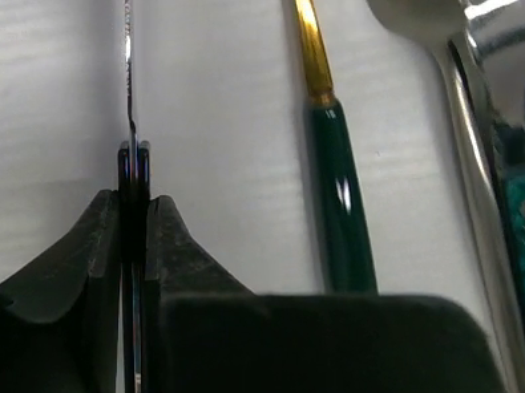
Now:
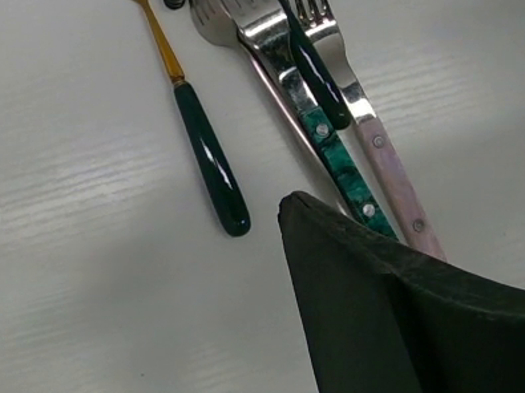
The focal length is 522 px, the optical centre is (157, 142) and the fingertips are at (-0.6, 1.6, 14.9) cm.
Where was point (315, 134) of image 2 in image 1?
[516, 214]
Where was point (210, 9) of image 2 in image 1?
out of view
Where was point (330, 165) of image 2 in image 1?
[519, 259]
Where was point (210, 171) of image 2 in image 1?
[339, 257]
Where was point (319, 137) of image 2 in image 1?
[520, 219]
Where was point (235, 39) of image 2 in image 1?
[443, 40]
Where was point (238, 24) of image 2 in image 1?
[466, 19]
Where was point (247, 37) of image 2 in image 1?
[470, 46]
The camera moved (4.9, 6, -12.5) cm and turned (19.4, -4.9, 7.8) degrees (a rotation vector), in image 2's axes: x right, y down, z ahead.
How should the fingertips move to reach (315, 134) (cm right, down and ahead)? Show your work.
Match in image 1: (516, 214)
Lens distortion: small
Without the rotation = (516, 214) rotated by (-19.4, 4.9, -7.8) degrees = (648, 358)
Parallax in x = 648 − 315 = 333 px
Pixels from centre = 648 − 157 = 491 px
Depth = (focal length × move right − pixels from centre × move ahead) ÷ parallax = (522 × 4.9 − 491 × (-12.5)) ÷ 333 = (2557.8 − (-6137.5)) ÷ 333 = 8695.3 ÷ 333 = 26.1 cm
Right of the camera = (x − centre x) × depth ÷ focal length = (315 − 157) × 26.1 ÷ 522 = 7.9 cm
Down from the camera = (y − centre y) × depth ÷ focal length = (134 − 142) × 26.1 ÷ 522 = -0.4 cm
From the fingertips = (right, down, depth) − fingertips = (7.9, -0.4, 26.1) − (-0.6, 1.6, 14.9) = (8.5, -2.0, 11.2) cm
Between the fingers? no
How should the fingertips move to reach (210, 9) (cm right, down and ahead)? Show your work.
Match in image 1: out of view, so can't triangulate
Depth by eye ≈ 26.2 cm
Right of the camera = (x − centre x) × depth ÷ focal length = (210 − 157) × 26.2 ÷ 522 = 2.7 cm
Down from the camera = (y − centre y) × depth ÷ focal length = (9 − 142) × 26.2 ÷ 522 = -6.7 cm
From the fingertips = (right, down, depth) − fingertips = (2.7, -6.7, 26.2) − (-0.6, 1.6, 14.9) = (3.3, -8.3, 11.3) cm
Between the fingers? no
